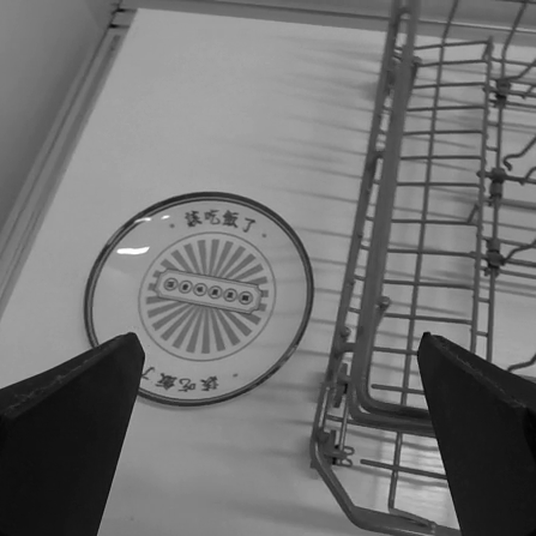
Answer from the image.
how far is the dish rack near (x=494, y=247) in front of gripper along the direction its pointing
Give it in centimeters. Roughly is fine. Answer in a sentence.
For the fingertips to be even with the dish rack near (x=494, y=247), the arm must advance 21 cm.

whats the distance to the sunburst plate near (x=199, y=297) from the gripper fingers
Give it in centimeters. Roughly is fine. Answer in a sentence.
The distance from the fingertips to the sunburst plate near (x=199, y=297) is 28 cm.

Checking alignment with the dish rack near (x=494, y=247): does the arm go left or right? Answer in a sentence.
Horizontally, the dish rack near (x=494, y=247) is offset from the gripper to the right.

